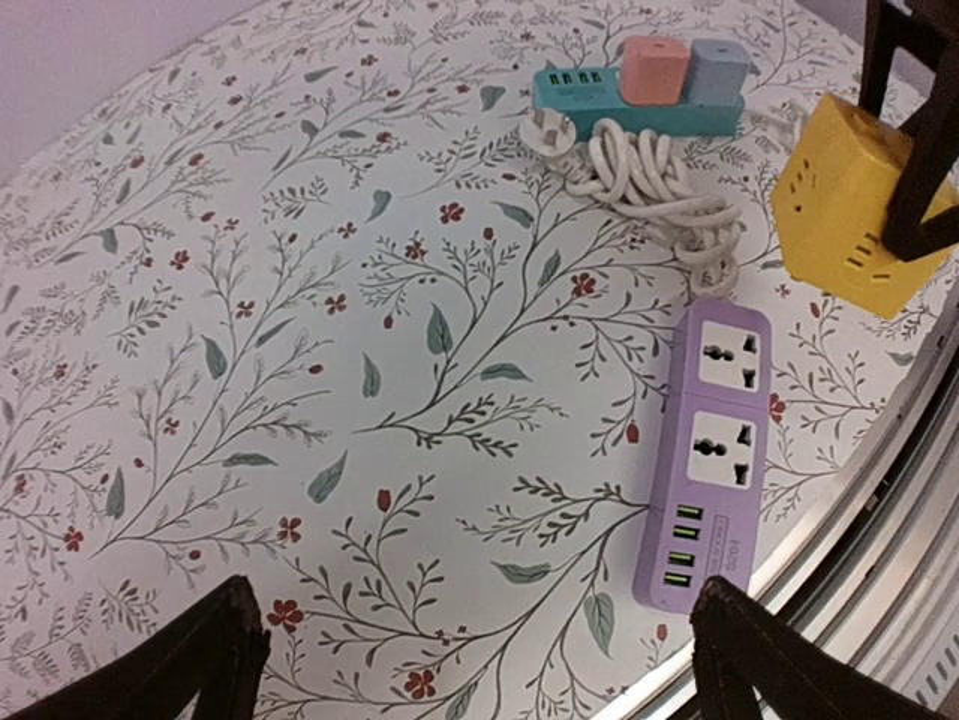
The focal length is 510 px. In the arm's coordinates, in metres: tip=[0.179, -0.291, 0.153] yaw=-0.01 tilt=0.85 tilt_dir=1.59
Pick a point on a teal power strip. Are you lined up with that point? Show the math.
Teal power strip: at (585, 93)
Going straight down, the gripper lands at: (489, 586)
Error right in the picture: about 0.071 m
Error up in the picture: about 0.302 m
Picture right, in the arm's axes = (cos(yaw), sin(yaw)) = (cos(-0.01), sin(-0.01)) = (1.000, -0.010)
Picture up, in the arm's axes = (-sin(yaw), cos(yaw)) = (0.010, 1.000)
Move = error right * picture right + error up * picture up = 0.071 * (1.000, -0.010) + 0.302 * (0.010, 1.000) = (0.074, 0.301) m
New position = tip + move = (0.179, -0.291) + (0.074, 0.301) = (0.253, 0.010) m
Distance to move = sqrt(0.074^2 + 0.301^2) = 0.310 m
Lined up (within 0.02 m)? 0.310 >= 0.02, so no
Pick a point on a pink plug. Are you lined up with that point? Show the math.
Pink plug: at (654, 63)
Going straight down, the gripper lands at: (489, 586)
Error right in the picture: about 0.111 m
Error up in the picture: about 0.291 m
Picture right, in the arm's axes = (cos(yaw), sin(yaw)) = (cos(-0.01), sin(-0.01)) = (1.000, -0.010)
Picture up, in the arm's axes = (-sin(yaw), cos(yaw)) = (0.010, 1.000)
Move = error right * picture right + error up * picture up = 0.111 * (1.000, -0.010) + 0.291 * (0.010, 1.000) = (0.114, 0.290) m
New position = tip + move = (0.179, -0.291) + (0.114, 0.290) = (0.293, -0.001) m
Distance to move = sqrt(0.114^2 + 0.290^2) = 0.312 m
Lined up (within 0.02 m)? 0.312 >= 0.02, so no
